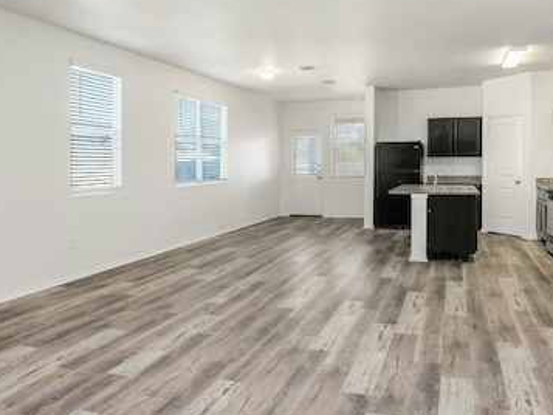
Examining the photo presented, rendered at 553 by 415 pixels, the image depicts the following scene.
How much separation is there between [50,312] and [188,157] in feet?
12.4

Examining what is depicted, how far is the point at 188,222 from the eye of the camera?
7616 mm

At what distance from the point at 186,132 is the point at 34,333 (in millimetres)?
4376

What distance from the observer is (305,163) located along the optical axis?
11012 millimetres

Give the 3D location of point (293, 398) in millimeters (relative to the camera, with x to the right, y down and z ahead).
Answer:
(91, 988, 2643)

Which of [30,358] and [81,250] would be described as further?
[81,250]

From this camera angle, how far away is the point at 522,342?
3387mm

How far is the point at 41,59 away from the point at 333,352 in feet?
12.8

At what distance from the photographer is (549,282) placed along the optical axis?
5042mm

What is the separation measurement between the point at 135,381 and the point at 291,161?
27.8 ft

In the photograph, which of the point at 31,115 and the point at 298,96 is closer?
the point at 31,115

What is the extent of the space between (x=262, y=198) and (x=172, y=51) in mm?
4492

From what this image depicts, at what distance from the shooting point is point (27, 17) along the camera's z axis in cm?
478

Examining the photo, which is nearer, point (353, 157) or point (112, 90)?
point (112, 90)

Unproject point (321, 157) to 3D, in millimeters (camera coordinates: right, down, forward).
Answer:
(965, -1071, 10775)

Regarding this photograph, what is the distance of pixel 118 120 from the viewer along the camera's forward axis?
6084mm

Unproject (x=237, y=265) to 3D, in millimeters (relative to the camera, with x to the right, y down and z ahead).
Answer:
(-451, 685, 6037)

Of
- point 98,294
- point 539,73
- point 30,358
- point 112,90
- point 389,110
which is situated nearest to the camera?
point 30,358

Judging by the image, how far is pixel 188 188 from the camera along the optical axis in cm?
759

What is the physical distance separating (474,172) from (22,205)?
7.48 m

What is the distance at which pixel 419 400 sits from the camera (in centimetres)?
260

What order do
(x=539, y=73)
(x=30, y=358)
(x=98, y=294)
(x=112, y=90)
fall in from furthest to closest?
(x=539, y=73) → (x=112, y=90) → (x=98, y=294) → (x=30, y=358)

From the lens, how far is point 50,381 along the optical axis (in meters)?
2.90
